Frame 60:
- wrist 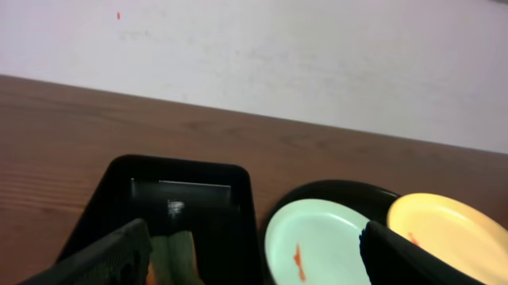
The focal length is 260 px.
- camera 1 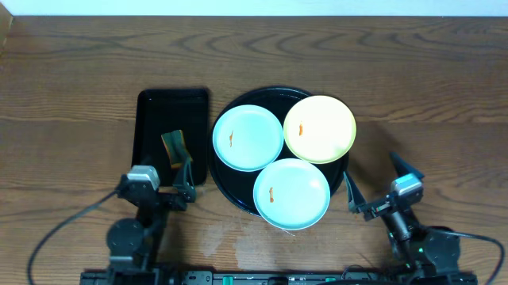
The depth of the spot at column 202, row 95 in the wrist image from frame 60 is 58.8 cm.
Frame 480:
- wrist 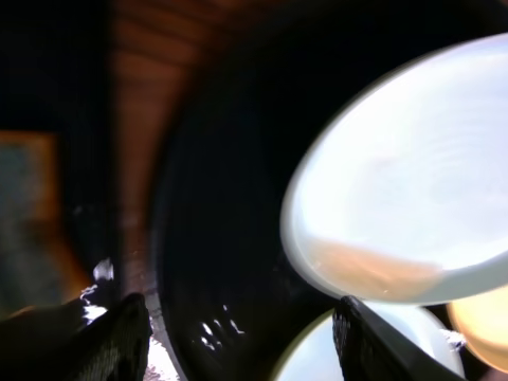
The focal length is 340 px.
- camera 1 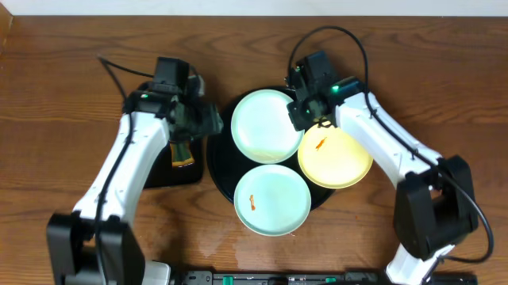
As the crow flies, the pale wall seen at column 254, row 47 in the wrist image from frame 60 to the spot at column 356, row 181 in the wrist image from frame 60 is 33.6 cm.
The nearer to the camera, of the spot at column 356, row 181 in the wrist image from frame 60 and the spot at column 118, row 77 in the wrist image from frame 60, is the spot at column 356, row 181 in the wrist image from frame 60.
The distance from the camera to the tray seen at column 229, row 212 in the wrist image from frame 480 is 22.3 cm.
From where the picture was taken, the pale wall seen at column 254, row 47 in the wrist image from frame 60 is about 53.9 cm away.
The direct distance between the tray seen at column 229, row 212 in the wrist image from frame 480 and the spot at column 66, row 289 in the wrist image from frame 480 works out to 10.7 cm.
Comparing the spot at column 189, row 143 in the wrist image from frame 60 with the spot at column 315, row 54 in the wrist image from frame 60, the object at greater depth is the spot at column 315, row 54 in the wrist image from frame 60.
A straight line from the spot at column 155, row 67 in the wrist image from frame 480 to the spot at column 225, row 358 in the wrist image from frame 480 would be 19.9 cm long.
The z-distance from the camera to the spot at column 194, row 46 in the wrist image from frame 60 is 52.7 cm.
